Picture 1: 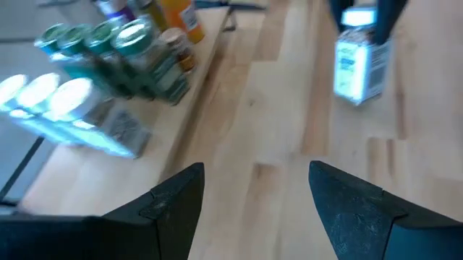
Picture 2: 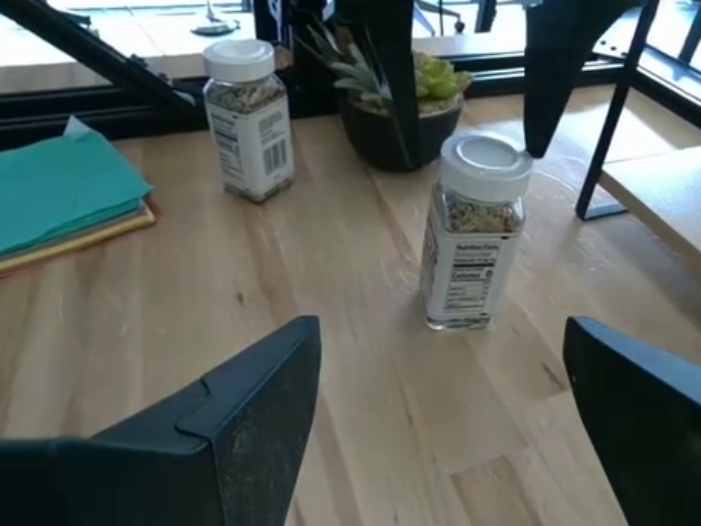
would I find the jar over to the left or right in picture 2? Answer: right
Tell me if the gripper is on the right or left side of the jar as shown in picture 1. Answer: right
